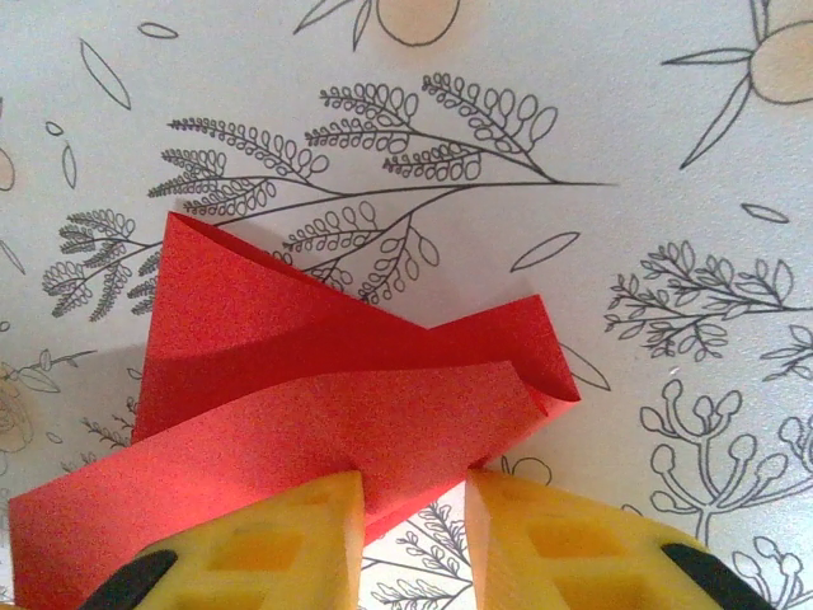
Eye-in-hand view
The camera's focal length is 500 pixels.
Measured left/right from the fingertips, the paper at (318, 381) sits 0.7 inches to the left.
